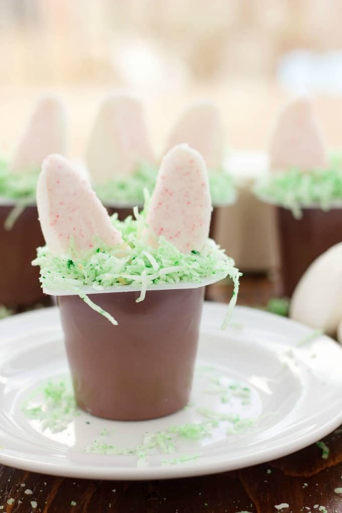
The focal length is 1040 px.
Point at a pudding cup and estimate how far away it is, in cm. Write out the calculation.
Location: (133, 350)
Edge pixels: (74, 389), (202, 302)
Span in pixels = √((202 - 74)² + (389 - 302)²) = 155 px
Physical span ≈ 6.4 cm
Distance from the camera = focal length · physical span / span in pixels = 1040 · 6.4 / 155 = 42.9 cm
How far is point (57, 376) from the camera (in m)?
0.48
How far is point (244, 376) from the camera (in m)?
0.47
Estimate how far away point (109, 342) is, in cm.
42.3
